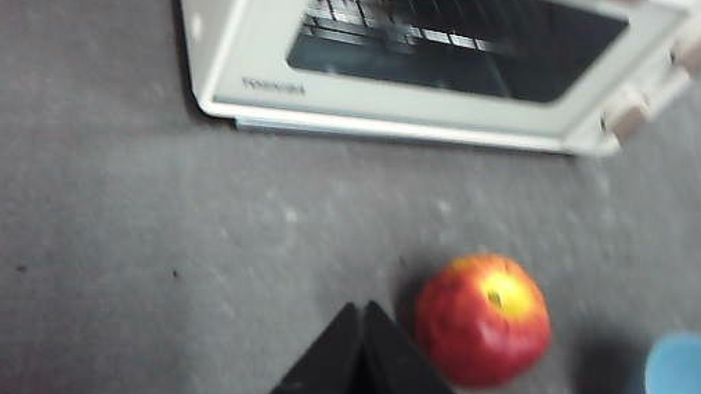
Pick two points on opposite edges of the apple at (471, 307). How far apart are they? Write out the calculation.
Physical span ≈ 6.7 cm
Edges: (443, 270), (521, 370)
Apparent span = sqrt((521 - 443)^2 + (370 - 270)^2) = 127 px
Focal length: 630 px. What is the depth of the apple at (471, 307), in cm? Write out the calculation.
Distance = focal length * physical span / apparent span = 630 * 6.7 / 127 = 33.2 cm
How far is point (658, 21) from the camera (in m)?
0.43
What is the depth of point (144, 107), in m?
0.41
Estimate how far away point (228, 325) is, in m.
0.34
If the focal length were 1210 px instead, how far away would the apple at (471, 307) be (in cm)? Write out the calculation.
Distance = focal length * physical span / apparent span = 1210 * 6.7 / 127 = 63.8 cm
